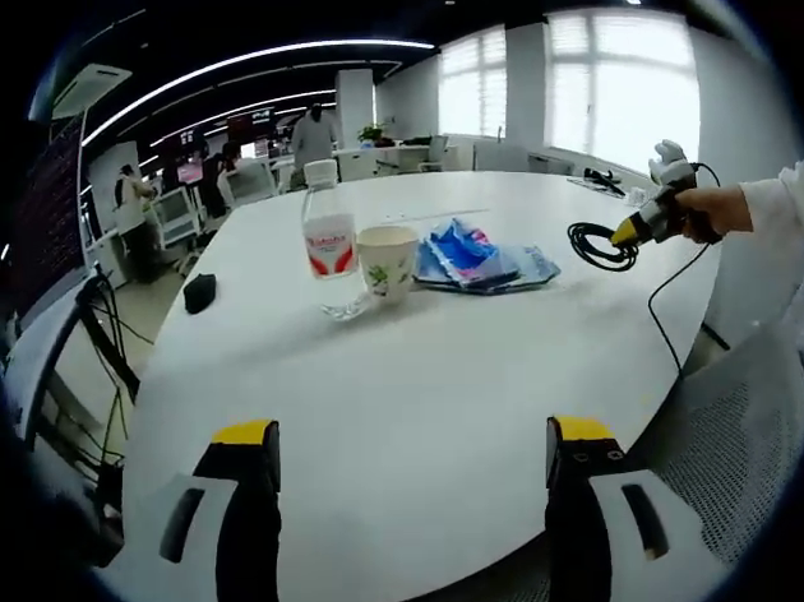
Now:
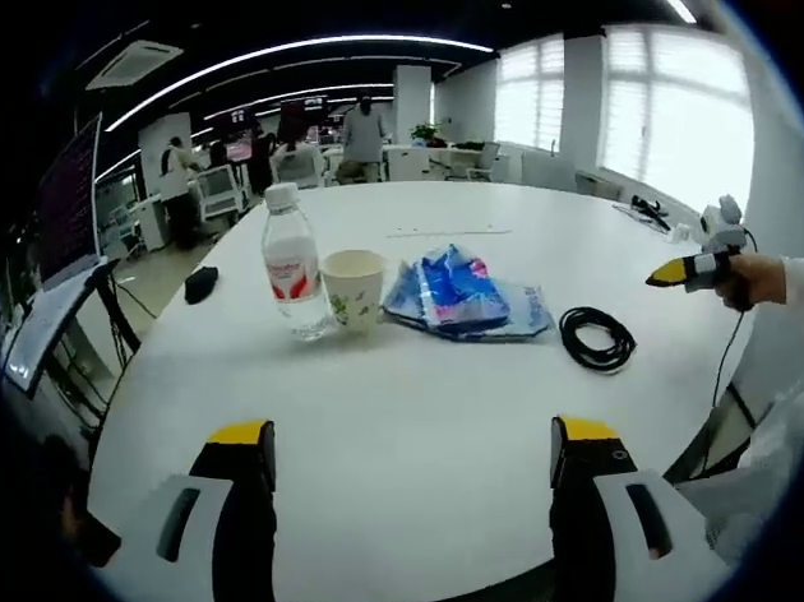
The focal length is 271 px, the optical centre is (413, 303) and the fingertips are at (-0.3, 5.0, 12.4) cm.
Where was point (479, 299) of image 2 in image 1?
[498, 257]
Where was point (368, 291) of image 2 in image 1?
[407, 258]
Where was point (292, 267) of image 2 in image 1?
[339, 239]
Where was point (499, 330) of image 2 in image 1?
[518, 281]
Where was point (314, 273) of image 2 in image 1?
[354, 247]
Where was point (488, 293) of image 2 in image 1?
[501, 253]
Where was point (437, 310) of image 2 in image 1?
[460, 273]
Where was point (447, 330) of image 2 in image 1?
[476, 287]
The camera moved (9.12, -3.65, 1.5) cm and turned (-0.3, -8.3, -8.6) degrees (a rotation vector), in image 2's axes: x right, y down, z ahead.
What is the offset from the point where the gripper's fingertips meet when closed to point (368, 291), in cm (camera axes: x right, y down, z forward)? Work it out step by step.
Same point in image 1: (407, 258)
Lens distortion: small
With the camera's turn undone = (407, 258) rotated by (0.3, 8.3, 8.6) degrees = (453, 259)
Disparity in x = 453 - 368 = 85 px
Pixels from centre = 453 - 413 = 40 px
Depth = (focal length · move right - pixels from centre · move ahead) / disparity = (271 · 9.12 - 40 · 1.5) / 85 = (2471.52 - 60) / 85 = 2411.52 / 85 = 28.4 cm
Right of the camera = (x - centre x) · depth / focal length = (368 - 413) · 28.4 / 271 = -4.7 cm
Down from the camera = (y - centre y) · depth / focal length = (291 - 303) · 28.4 / 271 = -1.3 cm
From the fingertips = (right, down, depth) - fingertips = (-4.7, -1.3, 28.4) - (-0.3, 5.0, 12.4) = (-4.4, -6.3, 16.0) cm
Between the fingers? no
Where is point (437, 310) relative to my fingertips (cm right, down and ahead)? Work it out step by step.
Same point in image 1: (460, 273)
Lens distortion: small
With the camera's turn undone = (460, 273) rotated by (0.3, 8.3, 8.6) degrees = (506, 281)
Disparity in x = 506 - 437 = 69 px
Pixels from centre = 506 - 413 = 93 px
Depth = (focal length · move right - pixels from centre · move ahead) / disparity = (271 · 9.12 - 93 · 1.5) / 69 = (2471.52 - 139.5) / 69 = 2332.02 / 69 = 33.8 cm
Right of the camera = (x - centre x) · depth / focal length = (437 - 413) · 33.8 / 271 = 3.0 cm
Down from the camera = (y - centre y) · depth / focal length = (310 - 303) · 33.8 / 271 = 0.9 cm
From the fingertips = (right, down, depth) - fingertips = (3.0, 0.9, 33.8) - (-0.3, 5.0, 12.4) = (3.3, -4.1, 21.4) cm
Between the fingers? no
